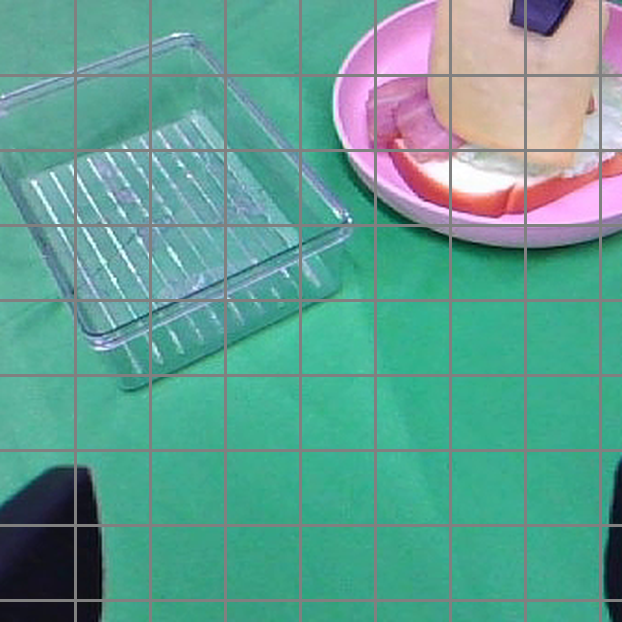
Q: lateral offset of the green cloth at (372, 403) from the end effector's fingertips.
right: 1.5cm
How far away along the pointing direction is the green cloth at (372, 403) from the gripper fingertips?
27.3cm
